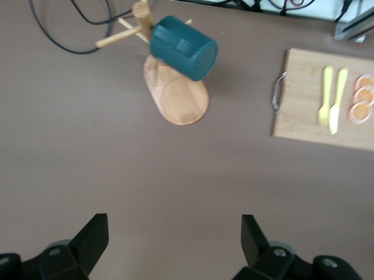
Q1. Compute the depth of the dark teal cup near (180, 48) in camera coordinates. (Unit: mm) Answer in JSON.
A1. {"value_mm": 360}

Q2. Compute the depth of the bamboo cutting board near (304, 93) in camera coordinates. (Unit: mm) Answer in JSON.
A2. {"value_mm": 611}

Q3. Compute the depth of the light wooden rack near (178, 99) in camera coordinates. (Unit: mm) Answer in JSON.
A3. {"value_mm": 616}

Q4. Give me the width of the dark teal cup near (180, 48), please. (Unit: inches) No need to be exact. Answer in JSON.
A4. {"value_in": 3}

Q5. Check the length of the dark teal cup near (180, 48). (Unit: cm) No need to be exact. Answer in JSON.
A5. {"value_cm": 12}

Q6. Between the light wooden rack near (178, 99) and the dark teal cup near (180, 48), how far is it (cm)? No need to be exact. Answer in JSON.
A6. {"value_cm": 26}

